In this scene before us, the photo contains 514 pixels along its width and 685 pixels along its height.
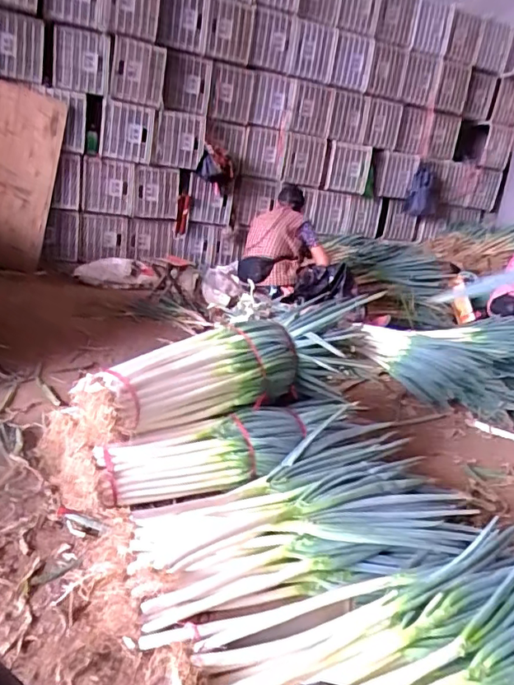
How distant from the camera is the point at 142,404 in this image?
1.495 meters

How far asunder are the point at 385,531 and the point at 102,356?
1.762 m

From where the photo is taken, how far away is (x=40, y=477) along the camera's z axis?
5.119 ft

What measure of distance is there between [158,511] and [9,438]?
78.4cm

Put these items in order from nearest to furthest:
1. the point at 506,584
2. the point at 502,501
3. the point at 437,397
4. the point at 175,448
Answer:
1. the point at 506,584
2. the point at 175,448
3. the point at 502,501
4. the point at 437,397

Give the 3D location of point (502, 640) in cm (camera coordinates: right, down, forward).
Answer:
(41.1, 49.8, 90.0)

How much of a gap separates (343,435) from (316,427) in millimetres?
104

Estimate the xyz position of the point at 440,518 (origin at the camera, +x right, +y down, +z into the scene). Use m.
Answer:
(0.457, 0.439, 1.345)

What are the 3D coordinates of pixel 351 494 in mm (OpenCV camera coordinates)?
(238, 383, 1359)

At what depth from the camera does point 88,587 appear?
1.127 m

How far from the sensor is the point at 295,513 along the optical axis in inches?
50.38

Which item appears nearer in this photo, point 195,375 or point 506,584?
point 506,584

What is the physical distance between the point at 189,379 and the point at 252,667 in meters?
0.835

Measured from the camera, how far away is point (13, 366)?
233.2cm

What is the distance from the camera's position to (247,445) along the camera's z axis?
1.550 meters

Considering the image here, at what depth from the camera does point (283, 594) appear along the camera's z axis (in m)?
1.184

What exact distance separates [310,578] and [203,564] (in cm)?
23.7

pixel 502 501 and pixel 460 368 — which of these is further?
pixel 460 368

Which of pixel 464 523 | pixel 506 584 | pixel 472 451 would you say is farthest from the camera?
pixel 472 451

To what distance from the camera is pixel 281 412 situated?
66.20 inches

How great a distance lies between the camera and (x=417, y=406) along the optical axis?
242.6 cm

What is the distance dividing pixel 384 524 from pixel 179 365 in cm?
70.8

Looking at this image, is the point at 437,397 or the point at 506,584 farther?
the point at 437,397
